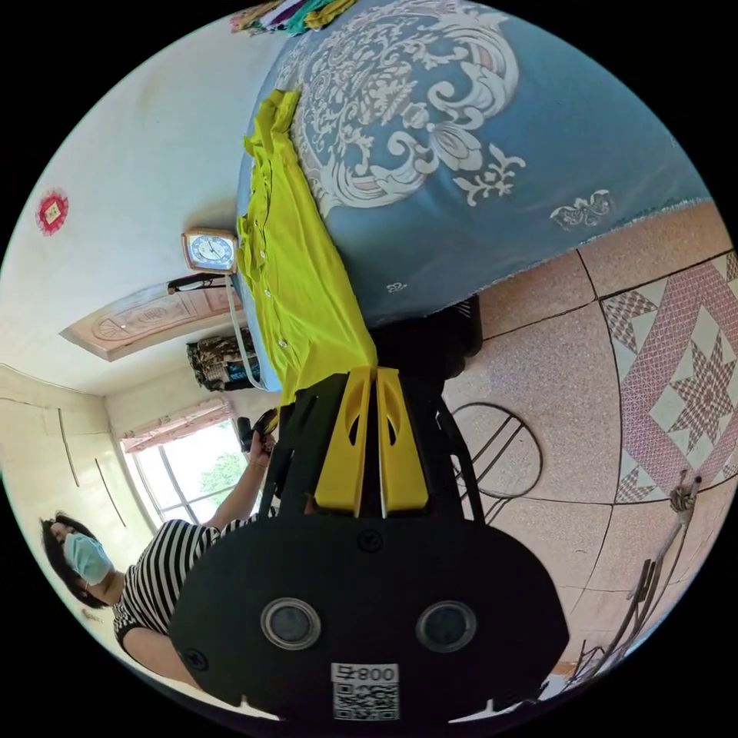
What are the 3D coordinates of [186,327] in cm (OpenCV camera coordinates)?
(-180.9, -47.0, 164.8)

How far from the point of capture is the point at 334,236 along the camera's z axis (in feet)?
0.584

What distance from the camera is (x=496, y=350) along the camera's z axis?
1.828 feet

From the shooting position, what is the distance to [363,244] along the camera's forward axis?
17.0 centimetres

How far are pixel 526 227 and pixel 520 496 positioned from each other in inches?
32.04

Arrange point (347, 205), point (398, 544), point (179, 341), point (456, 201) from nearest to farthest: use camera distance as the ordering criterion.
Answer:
point (398, 544), point (456, 201), point (347, 205), point (179, 341)

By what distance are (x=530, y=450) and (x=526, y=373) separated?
0.244 m

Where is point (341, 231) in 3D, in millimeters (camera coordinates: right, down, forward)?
(-25, -130, 168)

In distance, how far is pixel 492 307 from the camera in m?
0.528

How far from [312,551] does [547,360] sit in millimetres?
628

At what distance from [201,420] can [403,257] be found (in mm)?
3157

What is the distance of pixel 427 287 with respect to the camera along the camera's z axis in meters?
0.229

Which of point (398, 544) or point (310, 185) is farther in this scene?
point (310, 185)

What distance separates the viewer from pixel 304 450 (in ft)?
0.237

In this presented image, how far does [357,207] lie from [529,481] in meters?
0.833

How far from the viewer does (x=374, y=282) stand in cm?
21.6

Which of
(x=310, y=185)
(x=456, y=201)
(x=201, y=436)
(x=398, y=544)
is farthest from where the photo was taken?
(x=201, y=436)

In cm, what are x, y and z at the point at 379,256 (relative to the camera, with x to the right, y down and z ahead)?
(1.0, -10.8, 17.9)

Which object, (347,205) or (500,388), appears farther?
(500,388)

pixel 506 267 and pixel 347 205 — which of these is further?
pixel 506 267

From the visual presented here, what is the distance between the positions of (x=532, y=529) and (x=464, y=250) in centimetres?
95.4

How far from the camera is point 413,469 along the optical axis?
68 millimetres

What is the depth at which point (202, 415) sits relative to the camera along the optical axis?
231.3cm
